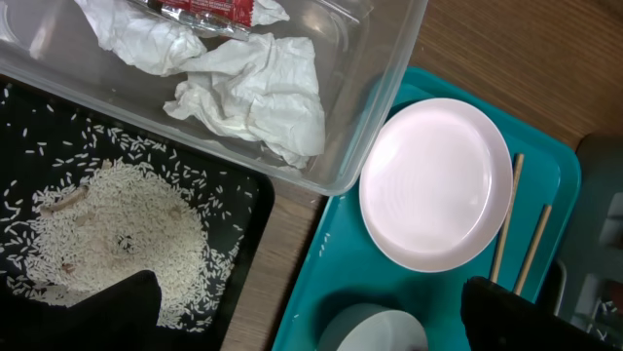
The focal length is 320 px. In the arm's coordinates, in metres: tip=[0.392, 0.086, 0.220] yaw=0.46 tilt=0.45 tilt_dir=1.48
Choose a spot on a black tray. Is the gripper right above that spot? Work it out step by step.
Black tray: pixel (24, 111)
Going straight down, the gripper lands at: (255, 193)
Offset right in the image ≈ -0.189 m
Offset up in the image ≈ 0.073 m
Image right, in the arm's axes = (cos(yaw), sin(yaw)) = (cos(0.46), sin(0.46)) = (0.896, 0.444)
Image up, in the arm's axes = (-sin(yaw), cos(yaw)) = (-0.444, 0.896)
Move = offset right · image right + offset up · image up = -0.189 · (0.896, 0.444) + 0.073 · (-0.444, 0.896) = (-0.202, -0.019) m
New position = tip + move = (0.392, 0.086) + (-0.202, -0.019) = (0.190, 0.067) m
Distance to move = √((-0.202)² + (-0.019)²) = 0.203 m
Lined up (within 0.02 m)? 0.203 ≥ 0.02, so no
